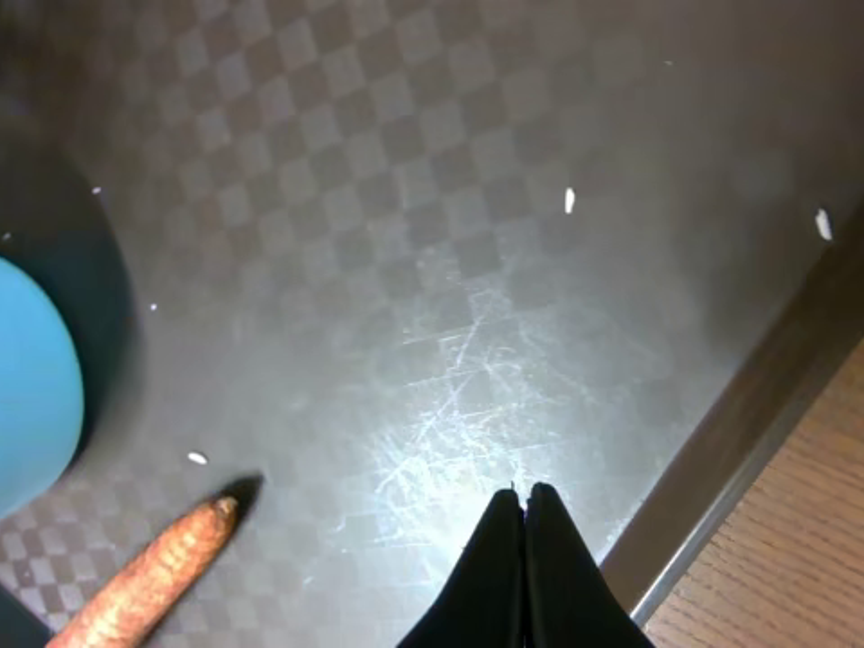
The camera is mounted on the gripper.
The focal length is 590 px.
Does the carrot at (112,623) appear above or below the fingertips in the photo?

below

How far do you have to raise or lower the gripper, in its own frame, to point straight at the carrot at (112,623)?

111 millimeters down

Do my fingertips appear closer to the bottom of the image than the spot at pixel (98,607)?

no

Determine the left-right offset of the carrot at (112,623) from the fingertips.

142 millimeters left

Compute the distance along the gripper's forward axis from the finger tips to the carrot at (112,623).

68 millimeters

